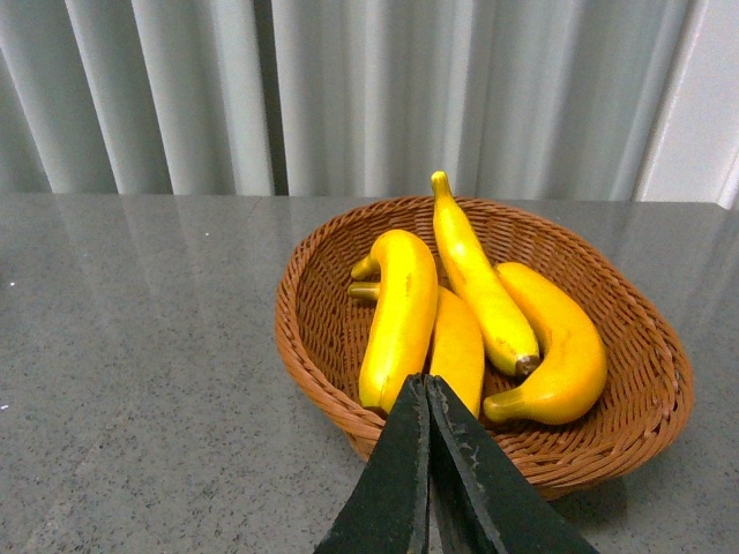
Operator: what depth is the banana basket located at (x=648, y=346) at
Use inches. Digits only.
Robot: 11.3
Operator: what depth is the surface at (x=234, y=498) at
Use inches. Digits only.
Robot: 10.1
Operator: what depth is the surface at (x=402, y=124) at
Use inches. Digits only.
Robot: 25.2
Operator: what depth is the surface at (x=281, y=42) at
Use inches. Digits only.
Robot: 22.7
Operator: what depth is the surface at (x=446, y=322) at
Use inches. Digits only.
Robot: 12.5
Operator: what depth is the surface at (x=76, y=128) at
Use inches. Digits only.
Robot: 25.7
